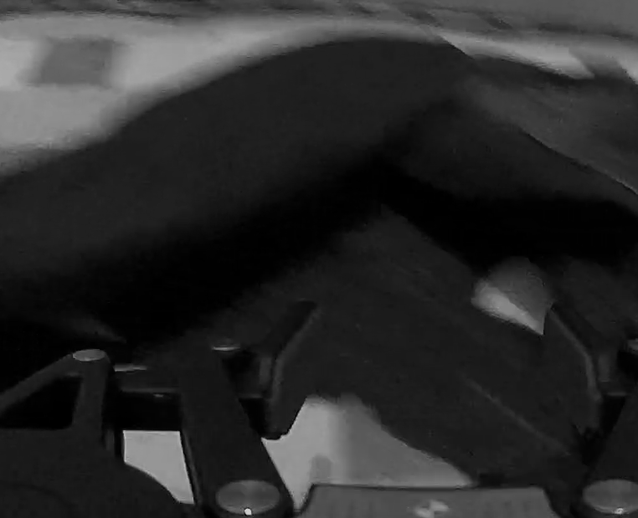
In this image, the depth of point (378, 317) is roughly 10.9 in.
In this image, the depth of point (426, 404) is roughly 9.7 in.
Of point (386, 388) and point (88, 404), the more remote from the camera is point (386, 388).
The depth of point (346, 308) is 11.0 in.
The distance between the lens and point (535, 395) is 9.9 in.
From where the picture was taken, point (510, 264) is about 11.7 in away.
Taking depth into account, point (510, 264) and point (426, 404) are 3.6 in apart.
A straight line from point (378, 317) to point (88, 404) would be 7.9 in long.
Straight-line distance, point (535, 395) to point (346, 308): 3.6 in.
